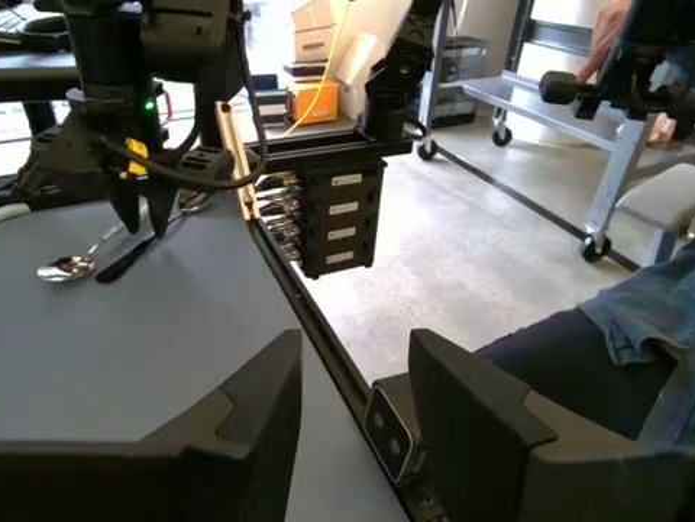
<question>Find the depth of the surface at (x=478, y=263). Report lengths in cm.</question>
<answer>About 198 cm</answer>
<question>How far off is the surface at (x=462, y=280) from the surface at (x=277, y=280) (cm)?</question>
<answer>About 153 cm</answer>
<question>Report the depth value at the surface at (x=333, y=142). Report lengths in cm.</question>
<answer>About 67 cm</answer>
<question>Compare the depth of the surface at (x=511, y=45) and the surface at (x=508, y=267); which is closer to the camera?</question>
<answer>The surface at (x=508, y=267)</answer>
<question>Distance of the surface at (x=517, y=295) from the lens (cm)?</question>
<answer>About 182 cm</answer>
